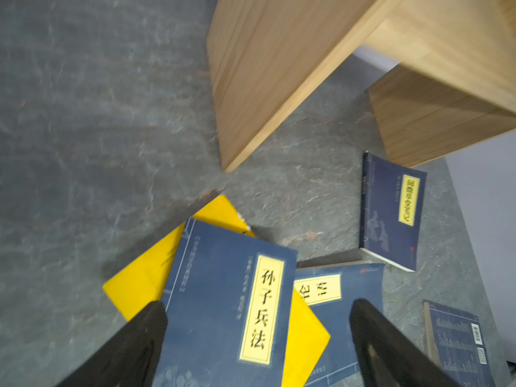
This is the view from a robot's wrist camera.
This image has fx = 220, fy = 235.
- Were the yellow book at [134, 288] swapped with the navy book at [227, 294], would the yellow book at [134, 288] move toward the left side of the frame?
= no
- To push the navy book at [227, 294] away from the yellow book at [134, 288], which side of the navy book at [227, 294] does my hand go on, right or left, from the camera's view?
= left
